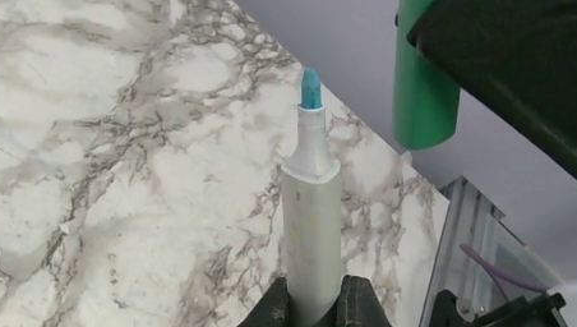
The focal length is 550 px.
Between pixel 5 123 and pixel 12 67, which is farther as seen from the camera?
pixel 12 67

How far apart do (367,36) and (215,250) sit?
1.190ft

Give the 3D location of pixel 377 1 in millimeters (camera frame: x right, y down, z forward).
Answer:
(106, -189, 666)

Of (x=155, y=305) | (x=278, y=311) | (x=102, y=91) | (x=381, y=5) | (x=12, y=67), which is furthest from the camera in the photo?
(x=381, y=5)

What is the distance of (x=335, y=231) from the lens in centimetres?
11.8

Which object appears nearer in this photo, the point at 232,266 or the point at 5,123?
the point at 5,123

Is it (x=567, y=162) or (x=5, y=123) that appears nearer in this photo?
(x=567, y=162)

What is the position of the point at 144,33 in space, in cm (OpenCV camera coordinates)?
(-13.5, -12.2, 56.1)

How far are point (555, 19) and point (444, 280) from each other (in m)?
0.563

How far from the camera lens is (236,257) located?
46.7 centimetres

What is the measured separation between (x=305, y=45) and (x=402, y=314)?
36.6 cm

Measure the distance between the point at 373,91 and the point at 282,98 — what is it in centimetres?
15.5

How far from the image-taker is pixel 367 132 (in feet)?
2.273

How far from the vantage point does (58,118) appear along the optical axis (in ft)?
1.472

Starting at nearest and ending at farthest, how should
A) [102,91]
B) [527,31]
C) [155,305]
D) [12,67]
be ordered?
[527,31]
[155,305]
[12,67]
[102,91]

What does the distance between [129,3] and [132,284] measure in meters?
0.299

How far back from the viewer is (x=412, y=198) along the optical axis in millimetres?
668

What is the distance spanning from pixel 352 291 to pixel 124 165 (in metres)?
0.365

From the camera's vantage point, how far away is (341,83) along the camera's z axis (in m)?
0.738

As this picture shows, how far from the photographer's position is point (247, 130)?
0.565 meters

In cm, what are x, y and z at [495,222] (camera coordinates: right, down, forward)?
(29.1, 8.3, 74.6)

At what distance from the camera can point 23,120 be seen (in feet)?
1.416

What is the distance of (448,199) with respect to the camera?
71.3 cm
